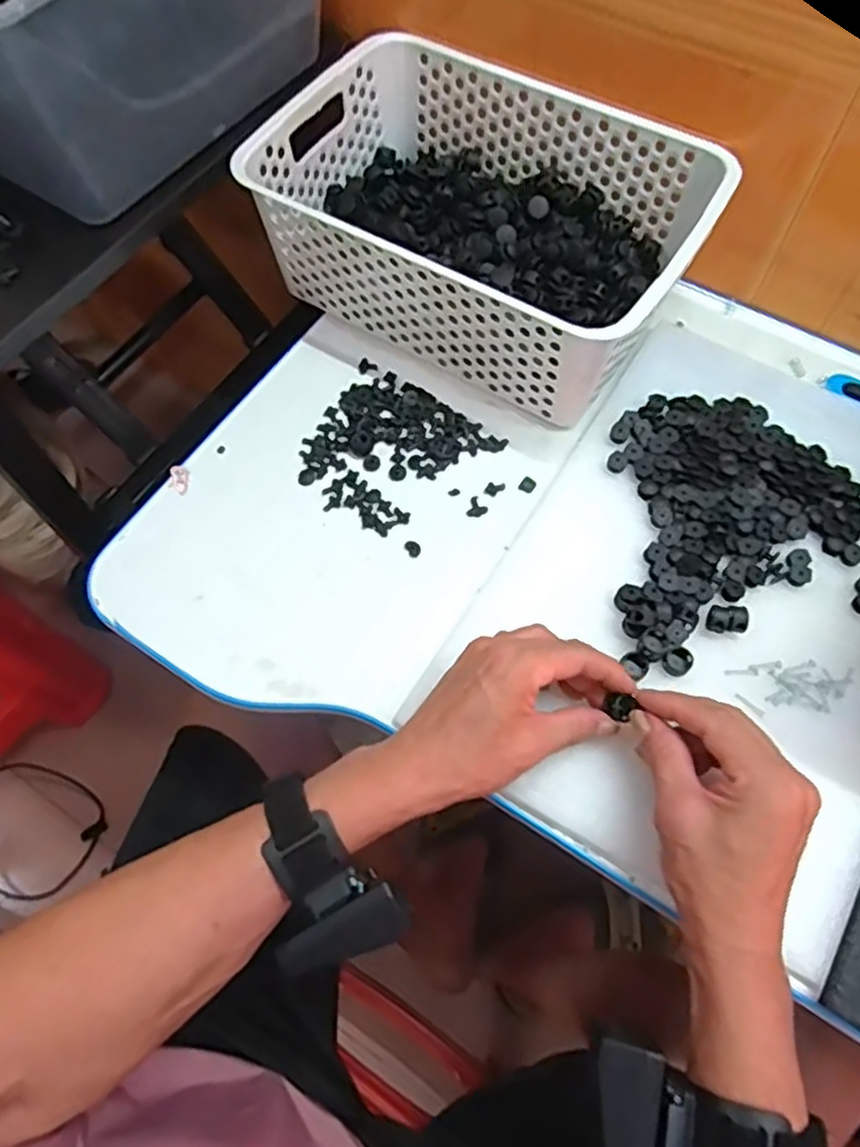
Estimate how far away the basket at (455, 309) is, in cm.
55.4
